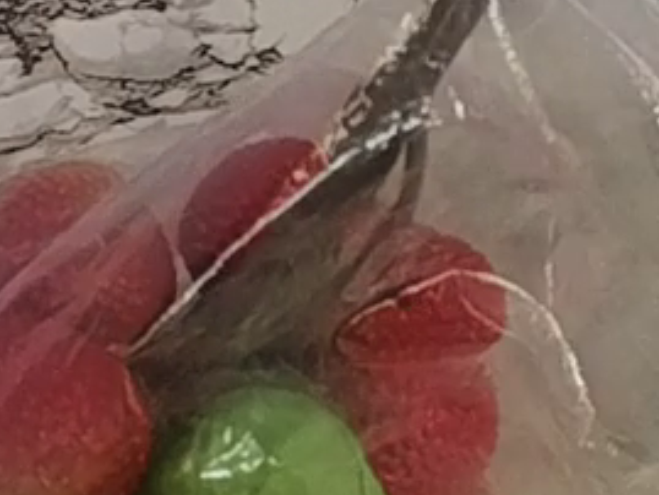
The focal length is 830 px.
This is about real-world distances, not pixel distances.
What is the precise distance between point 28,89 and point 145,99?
0.104 feet

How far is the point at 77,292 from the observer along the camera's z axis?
12.5cm

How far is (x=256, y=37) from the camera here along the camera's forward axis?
229 mm

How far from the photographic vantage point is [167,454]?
11.3cm

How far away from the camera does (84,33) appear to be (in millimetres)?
214

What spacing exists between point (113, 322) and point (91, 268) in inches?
0.42

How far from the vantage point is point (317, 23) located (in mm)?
237

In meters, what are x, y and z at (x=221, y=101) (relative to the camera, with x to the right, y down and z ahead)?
(-0.029, -0.039, 0.220)

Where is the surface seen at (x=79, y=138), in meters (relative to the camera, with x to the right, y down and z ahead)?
(-0.064, -0.027, 0.204)

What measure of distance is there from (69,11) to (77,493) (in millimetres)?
148

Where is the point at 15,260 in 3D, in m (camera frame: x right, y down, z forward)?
(-0.052, 0.003, 0.130)

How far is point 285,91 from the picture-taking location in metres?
0.217

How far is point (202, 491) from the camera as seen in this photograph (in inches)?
4.19

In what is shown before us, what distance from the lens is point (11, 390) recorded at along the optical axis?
4.46 inches

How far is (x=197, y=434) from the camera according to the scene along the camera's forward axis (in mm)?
114
